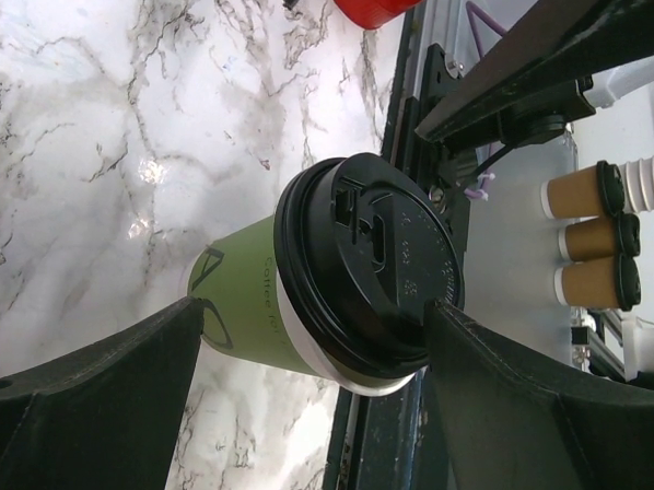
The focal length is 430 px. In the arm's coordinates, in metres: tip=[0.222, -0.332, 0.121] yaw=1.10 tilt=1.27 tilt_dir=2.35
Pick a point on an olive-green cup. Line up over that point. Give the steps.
Olive-green cup: pixel (252, 306)
Going straight down, the gripper lands at: (311, 308)
Gap right in the image ≈ -0.003 m
Gap up in the image ≈ 0.004 m
Image right, in the arm's axes = (cos(yaw), sin(yaw)) = (cos(1.10), sin(1.10)) = (0.454, 0.891)
Image up, in the arm's axes = (-sin(yaw), cos(yaw)) = (-0.891, 0.454)
Move = gap right × image right + gap up × image up = -0.003 × (0.454, 0.891) + 0.004 × (-0.891, 0.454) = (-0.005, -0.001) m
Goal = tip + move = (0.222, -0.332) + (-0.005, -0.001) = (0.217, -0.333) m
Length of the move = √((-0.005)² + (-0.001)²) = 0.005 m
Already lined up (within 0.02 m)? 0.005 < 0.02, so yes
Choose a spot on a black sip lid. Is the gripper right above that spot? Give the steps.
Black sip lid: pixel (371, 273)
Going straight down, the gripper lands at: (311, 308)
Gap right in the image ≈ 0.006 m
Gap up in the image ≈ 0.010 m
Image right, in the arm's axes = (cos(yaw), sin(yaw)) = (cos(1.10), sin(1.10)) = (0.454, 0.891)
Image up, in the arm's axes = (-sin(yaw), cos(yaw)) = (-0.891, 0.454)
Move = gap right × image right + gap up × image up = 0.006 × (0.454, 0.891) + 0.010 × (-0.891, 0.454) = (-0.006, 0.010) m
Goal = tip + move = (0.222, -0.332) + (-0.006, 0.010) = (0.216, -0.322) m
Length of the move = √((-0.006)² + 0.010²) = 0.012 m
Lined up (within 0.02 m)? 0.012 < 0.02, so yes
